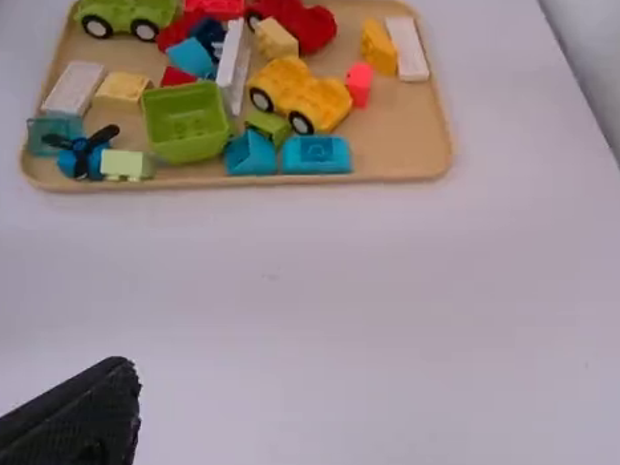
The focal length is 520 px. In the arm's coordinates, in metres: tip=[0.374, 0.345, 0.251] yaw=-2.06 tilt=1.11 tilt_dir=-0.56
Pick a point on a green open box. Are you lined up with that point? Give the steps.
Green open box: pixel (186, 122)
Going straight down, the gripper lands: below the picture
Error right in the picture ≈ -0.146 m
Error up in the picture ≈ 0.304 m
Picture right, in the arm's axes = (cos(yaw), sin(yaw)) = (cos(-2.06), sin(-2.06)) = (-0.470, -0.883)
Picture up, in the arm's axes = (-sin(yaw), cos(yaw)) = (0.883, -0.470)
Move = error right × picture right + error up × picture up = -0.146 × (-0.470, -0.883) + 0.304 × (0.883, -0.470) = (0.337, -0.014) m
Target = tip + move = (0.374, 0.345) + (0.337, -0.014) = (0.711, 0.331) m
Distance to move = √(0.337² + (-0.014)²) = 0.337 m
Lined up (within 0.02 m)? 0.337 ≥ 0.02, so no
